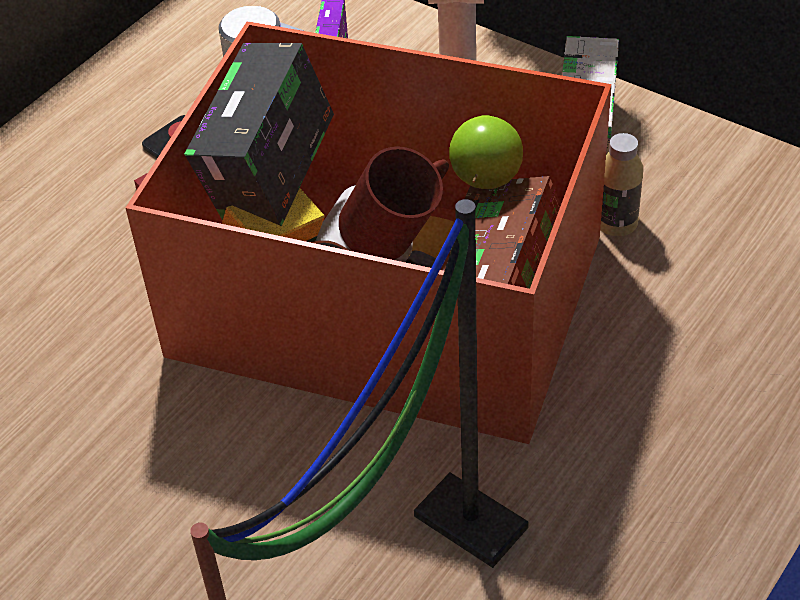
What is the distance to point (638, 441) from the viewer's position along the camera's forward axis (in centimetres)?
145.2

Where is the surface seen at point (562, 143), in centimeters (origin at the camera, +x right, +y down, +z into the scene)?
(17.2, -16.6, 155.3)

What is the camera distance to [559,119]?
5.022 ft

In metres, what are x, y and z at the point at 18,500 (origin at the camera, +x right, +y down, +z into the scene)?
(-0.374, 0.196, 1.438)

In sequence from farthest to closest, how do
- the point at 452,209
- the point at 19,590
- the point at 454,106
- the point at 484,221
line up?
the point at 452,209 → the point at 454,106 → the point at 484,221 → the point at 19,590

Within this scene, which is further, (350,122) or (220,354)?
(350,122)

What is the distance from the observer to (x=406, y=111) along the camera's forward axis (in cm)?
159.3

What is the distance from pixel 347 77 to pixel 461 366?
1.589 ft

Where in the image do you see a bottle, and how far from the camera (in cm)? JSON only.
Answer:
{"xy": [621, 186], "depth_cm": 158.8}

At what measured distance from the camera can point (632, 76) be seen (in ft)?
6.898

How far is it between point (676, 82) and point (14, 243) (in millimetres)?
944

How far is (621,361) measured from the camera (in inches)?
59.92

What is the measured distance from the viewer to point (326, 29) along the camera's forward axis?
1.811m

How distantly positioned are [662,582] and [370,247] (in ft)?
1.416

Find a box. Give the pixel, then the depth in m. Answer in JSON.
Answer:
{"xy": [261, 131], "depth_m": 1.400}

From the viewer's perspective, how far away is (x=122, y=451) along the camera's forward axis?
1473mm

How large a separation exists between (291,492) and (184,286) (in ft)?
1.404

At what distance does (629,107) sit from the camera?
179.2 cm

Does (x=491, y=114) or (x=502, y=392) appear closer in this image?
(x=502, y=392)
